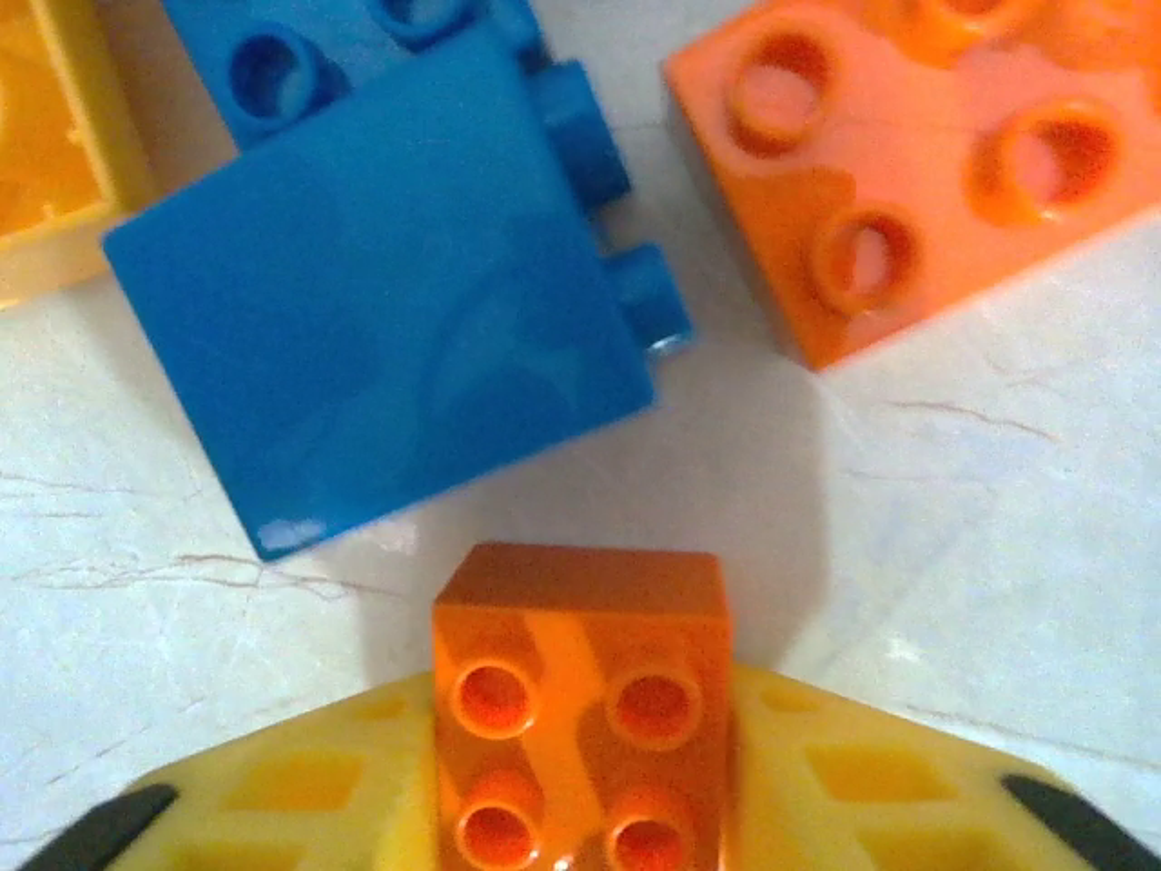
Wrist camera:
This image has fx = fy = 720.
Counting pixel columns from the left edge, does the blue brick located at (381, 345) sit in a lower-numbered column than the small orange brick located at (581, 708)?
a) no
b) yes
b
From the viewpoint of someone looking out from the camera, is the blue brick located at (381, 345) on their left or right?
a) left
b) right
a
